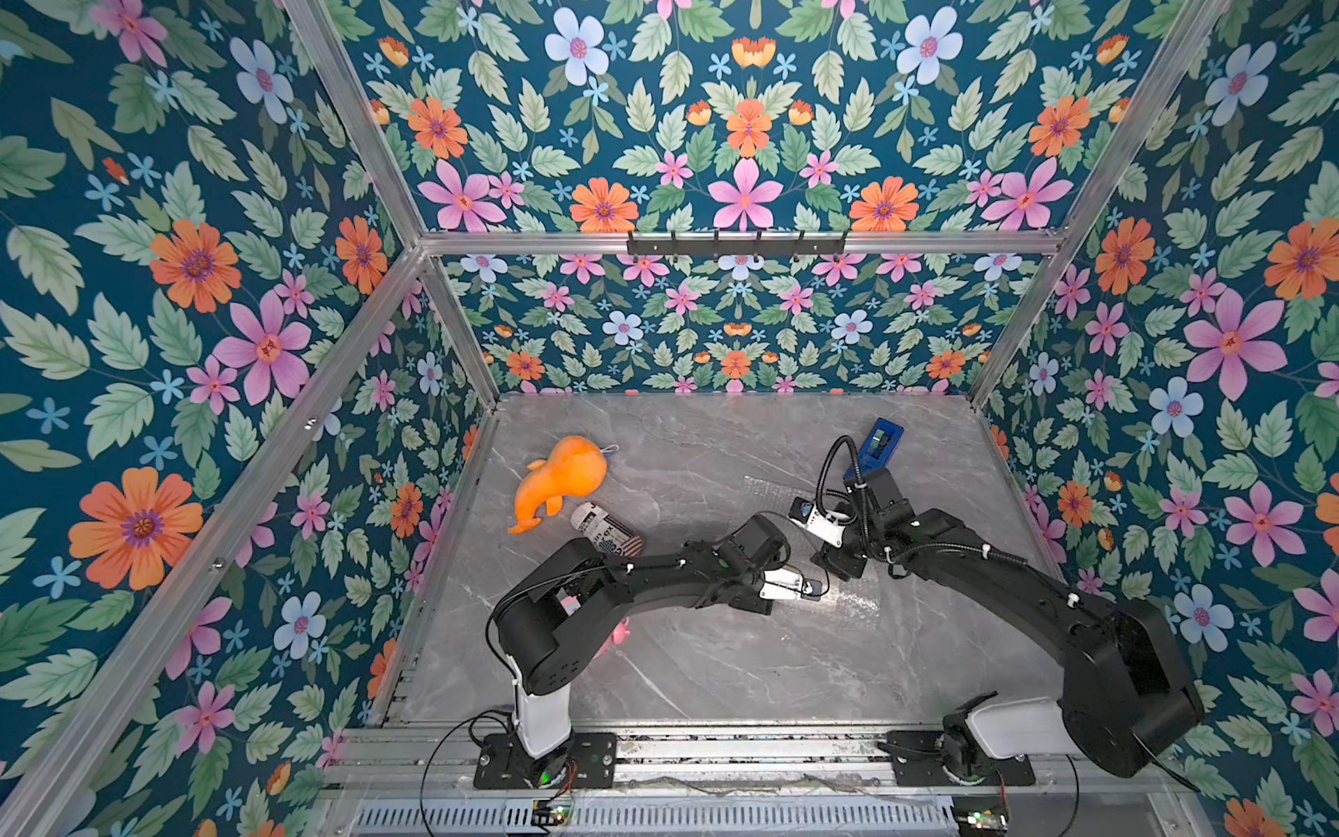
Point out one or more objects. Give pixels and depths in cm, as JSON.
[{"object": "orange whale toy", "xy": [577, 467], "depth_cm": 100.5}]
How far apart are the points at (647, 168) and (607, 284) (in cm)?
24.7
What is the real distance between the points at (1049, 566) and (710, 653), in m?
0.69
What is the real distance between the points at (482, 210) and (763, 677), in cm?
94.3
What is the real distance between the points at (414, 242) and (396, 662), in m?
0.75
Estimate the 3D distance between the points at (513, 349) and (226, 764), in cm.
82.7
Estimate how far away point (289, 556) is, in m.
0.70
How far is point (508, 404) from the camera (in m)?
1.24
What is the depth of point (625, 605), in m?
0.48
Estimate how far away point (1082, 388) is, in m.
0.94
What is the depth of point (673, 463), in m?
1.11
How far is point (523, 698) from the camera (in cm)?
54.4
